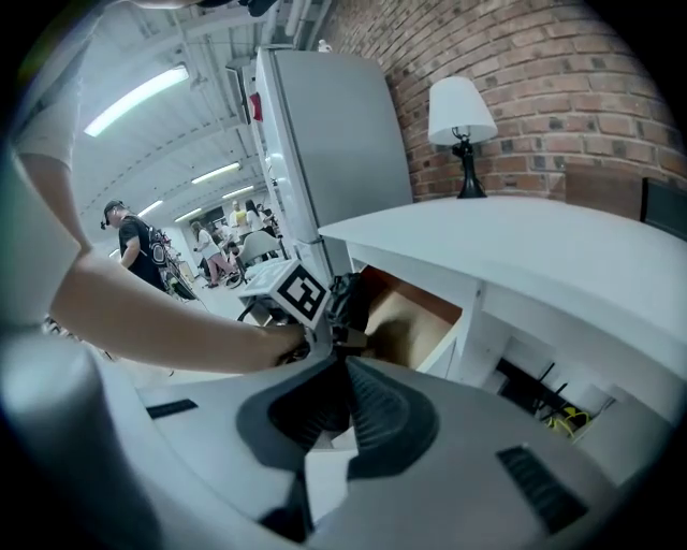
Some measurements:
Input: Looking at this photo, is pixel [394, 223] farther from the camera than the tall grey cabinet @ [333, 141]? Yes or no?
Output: no
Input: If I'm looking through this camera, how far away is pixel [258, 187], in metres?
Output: 3.91m
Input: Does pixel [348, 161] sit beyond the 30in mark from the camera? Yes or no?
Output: no
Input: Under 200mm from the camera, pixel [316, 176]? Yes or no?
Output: no
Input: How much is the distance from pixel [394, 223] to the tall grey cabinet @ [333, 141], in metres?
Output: 0.48m
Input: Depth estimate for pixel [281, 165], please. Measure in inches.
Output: 21in
